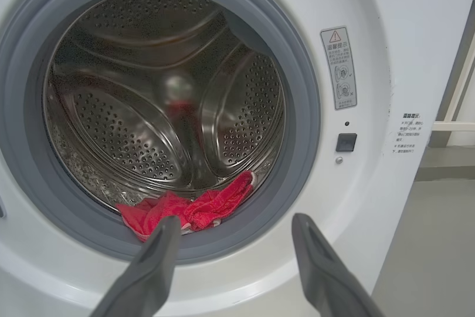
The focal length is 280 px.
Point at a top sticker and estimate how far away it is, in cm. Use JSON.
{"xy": [335, 40], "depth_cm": 28.0}
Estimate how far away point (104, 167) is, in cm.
67.7
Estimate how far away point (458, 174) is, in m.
1.394
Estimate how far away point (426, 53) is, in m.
0.281
